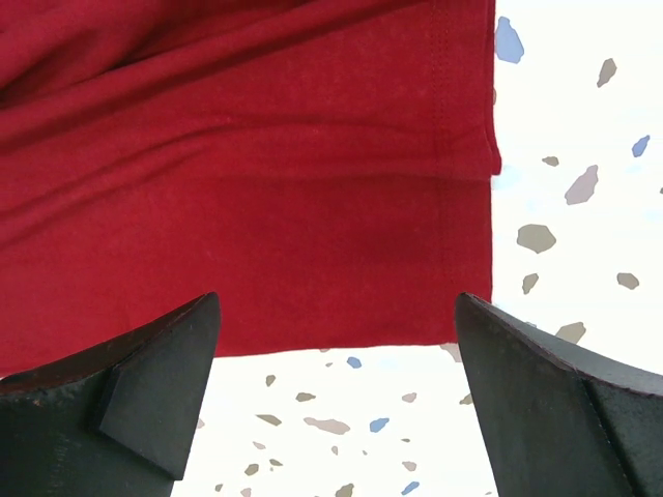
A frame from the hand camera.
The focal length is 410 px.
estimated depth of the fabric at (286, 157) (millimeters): 212
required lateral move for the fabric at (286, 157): left
